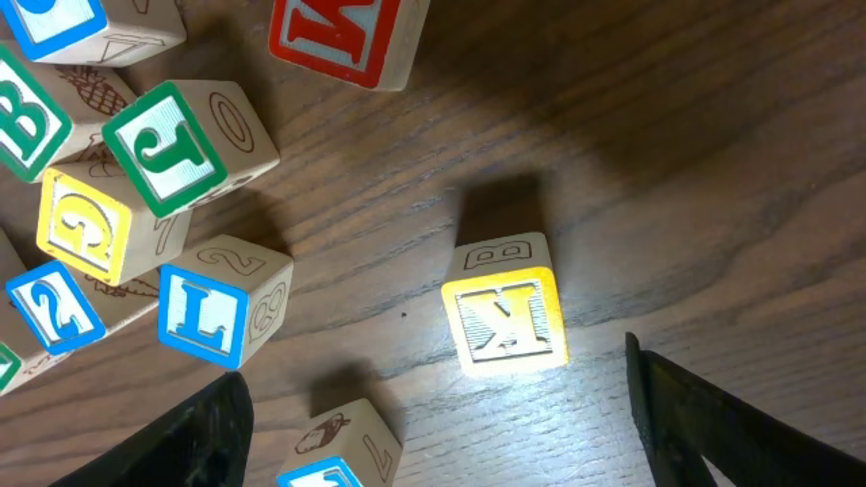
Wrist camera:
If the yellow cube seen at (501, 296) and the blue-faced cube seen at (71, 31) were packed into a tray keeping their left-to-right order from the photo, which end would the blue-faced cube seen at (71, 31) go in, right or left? left
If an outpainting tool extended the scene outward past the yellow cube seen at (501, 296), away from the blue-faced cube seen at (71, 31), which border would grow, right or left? right
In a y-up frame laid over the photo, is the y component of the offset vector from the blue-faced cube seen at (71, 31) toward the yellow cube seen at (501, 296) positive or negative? negative
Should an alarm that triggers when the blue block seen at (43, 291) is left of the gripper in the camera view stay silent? no
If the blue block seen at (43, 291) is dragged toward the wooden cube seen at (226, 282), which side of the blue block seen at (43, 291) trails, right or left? left
